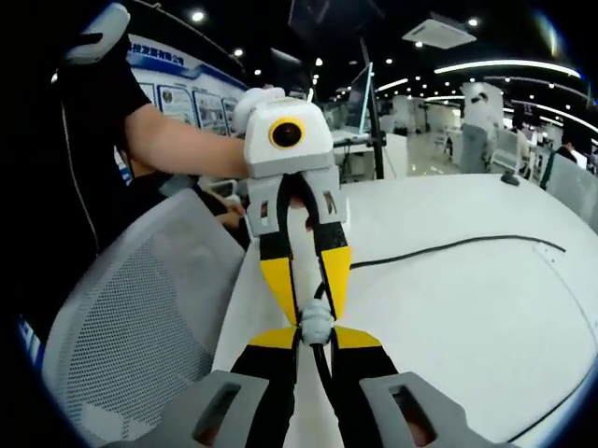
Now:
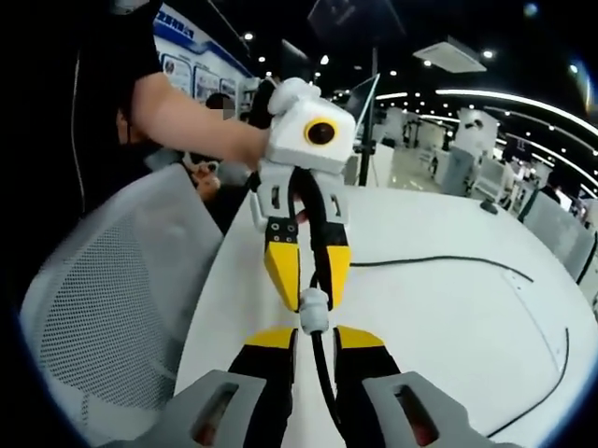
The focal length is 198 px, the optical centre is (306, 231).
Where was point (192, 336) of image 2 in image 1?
[222, 350]
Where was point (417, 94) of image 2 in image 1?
[417, 78]
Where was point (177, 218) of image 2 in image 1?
[198, 240]
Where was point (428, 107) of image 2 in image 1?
[431, 89]
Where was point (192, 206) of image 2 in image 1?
[209, 227]
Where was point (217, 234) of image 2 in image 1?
[238, 251]
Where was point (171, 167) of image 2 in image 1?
[181, 193]
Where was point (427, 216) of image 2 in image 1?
[448, 199]
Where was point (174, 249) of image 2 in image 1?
[198, 270]
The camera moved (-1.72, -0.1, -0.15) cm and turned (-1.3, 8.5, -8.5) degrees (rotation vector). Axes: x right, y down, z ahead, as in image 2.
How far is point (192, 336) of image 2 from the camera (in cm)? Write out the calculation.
Same point in image 1: (222, 350)
Lens distortion: too large to triangulate
Depth ≈ 18.1 cm
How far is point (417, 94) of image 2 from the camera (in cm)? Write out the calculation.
Same point in image 1: (417, 78)
Lens distortion: too large to triangulate
Depth ≈ 397.0 cm
